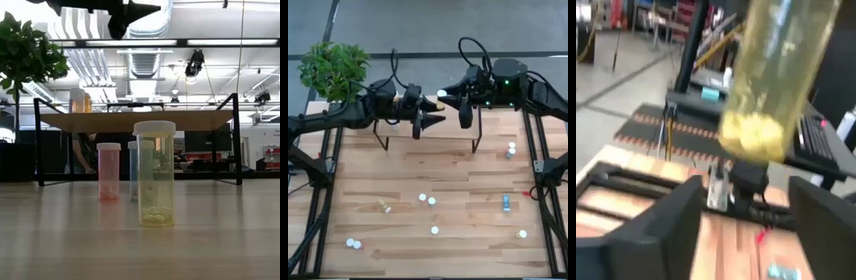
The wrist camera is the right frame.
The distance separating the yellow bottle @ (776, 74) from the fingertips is 5.2 centimeters.
